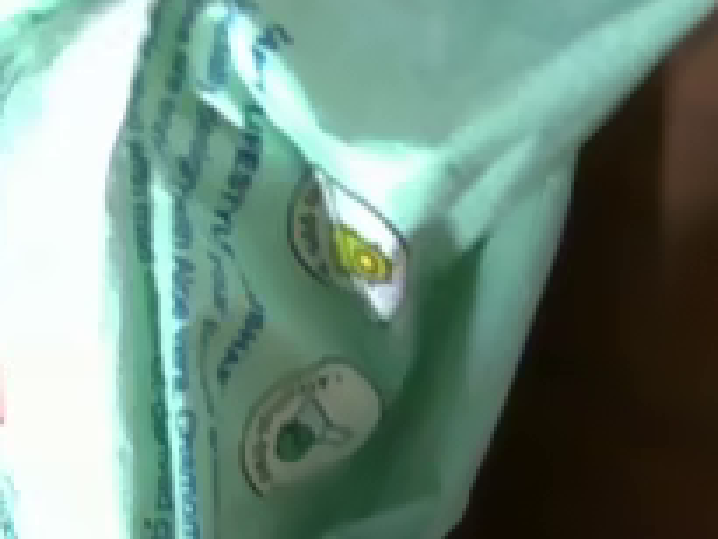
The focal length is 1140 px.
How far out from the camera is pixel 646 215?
9.8 cm

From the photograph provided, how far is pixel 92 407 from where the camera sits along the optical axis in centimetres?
7.3

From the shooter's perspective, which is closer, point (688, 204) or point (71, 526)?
point (71, 526)

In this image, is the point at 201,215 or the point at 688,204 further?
the point at 688,204

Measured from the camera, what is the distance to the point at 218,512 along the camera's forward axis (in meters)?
0.074

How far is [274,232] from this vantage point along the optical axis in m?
0.079

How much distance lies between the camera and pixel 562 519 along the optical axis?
104 mm

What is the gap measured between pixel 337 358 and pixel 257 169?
1.5cm

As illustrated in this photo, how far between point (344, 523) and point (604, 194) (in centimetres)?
3.6

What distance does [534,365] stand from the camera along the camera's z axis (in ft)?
0.339

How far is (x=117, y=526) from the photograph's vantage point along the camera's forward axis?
0.071 metres

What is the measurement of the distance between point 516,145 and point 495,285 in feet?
0.037

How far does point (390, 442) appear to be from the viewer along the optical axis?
0.088 m

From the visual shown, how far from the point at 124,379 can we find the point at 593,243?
4.6cm

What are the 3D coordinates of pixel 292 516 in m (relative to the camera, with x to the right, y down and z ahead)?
(-0.005, 0.017, 0.080)

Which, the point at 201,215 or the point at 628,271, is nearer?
the point at 201,215

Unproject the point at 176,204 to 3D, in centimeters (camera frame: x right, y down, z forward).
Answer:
(-1.2, -0.4, 7.4)

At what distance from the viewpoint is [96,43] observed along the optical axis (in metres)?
0.078

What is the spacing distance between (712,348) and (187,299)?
46 millimetres

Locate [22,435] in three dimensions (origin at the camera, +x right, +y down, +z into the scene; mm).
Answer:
(-24, 12, 78)
